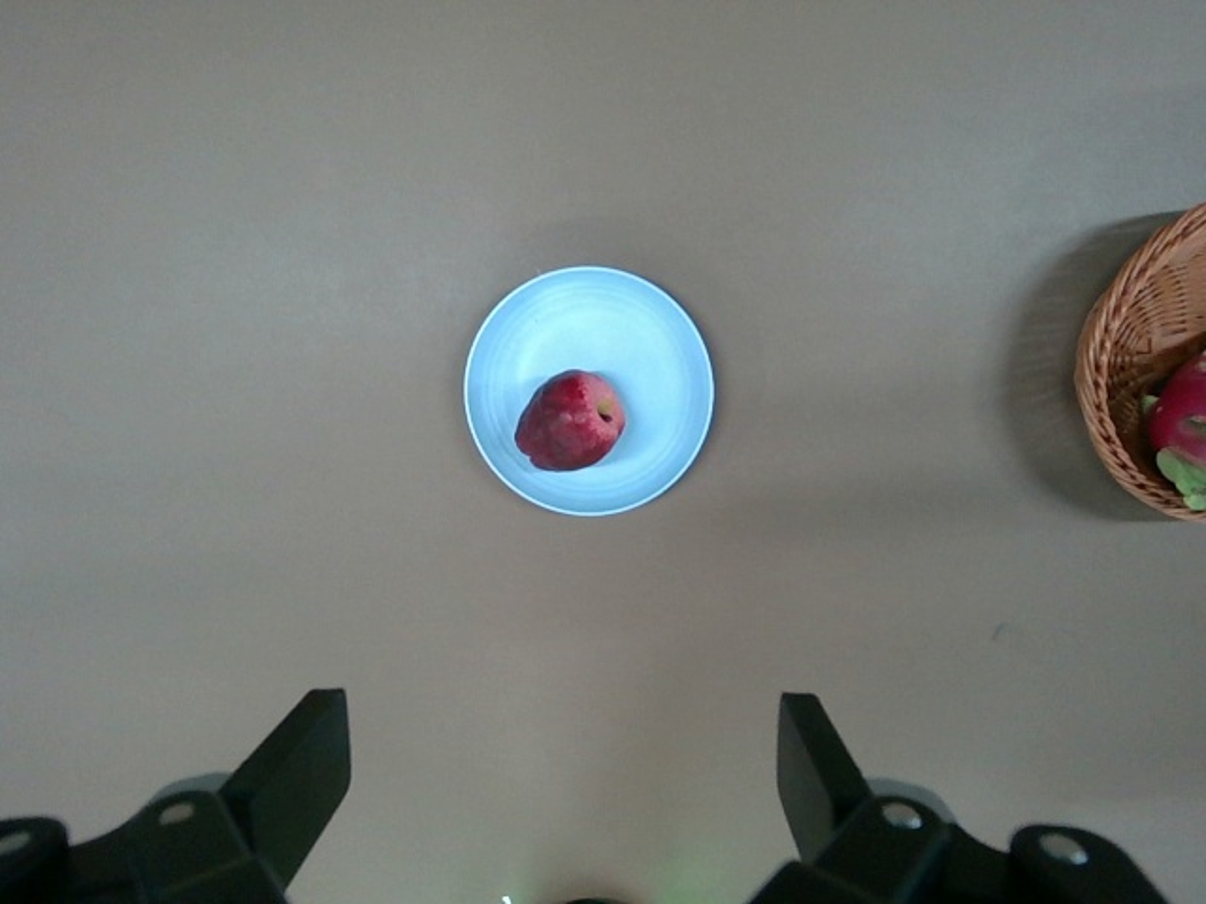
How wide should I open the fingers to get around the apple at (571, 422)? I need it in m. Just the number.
0.084

